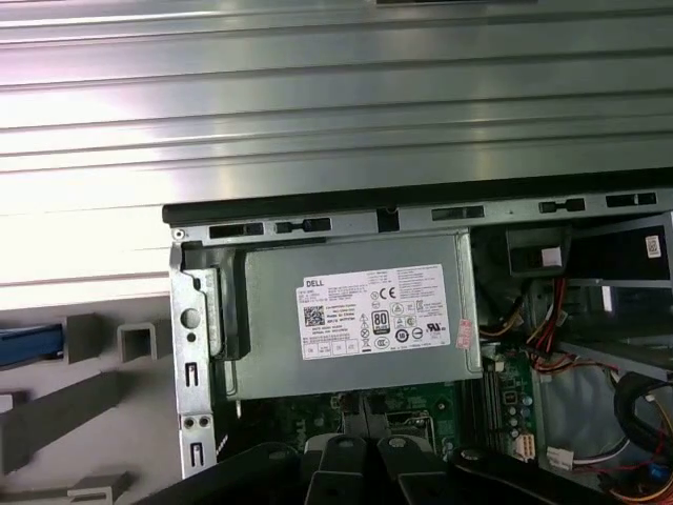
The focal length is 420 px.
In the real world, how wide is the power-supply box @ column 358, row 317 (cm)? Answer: Maybe 7.5 centimetres.
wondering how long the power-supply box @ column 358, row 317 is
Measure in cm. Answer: Around 11.6 centimetres, longest side.
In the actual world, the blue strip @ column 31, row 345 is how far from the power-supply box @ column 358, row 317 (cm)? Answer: 24.2 centimetres
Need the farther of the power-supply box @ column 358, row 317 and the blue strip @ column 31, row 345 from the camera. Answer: Probably the blue strip.
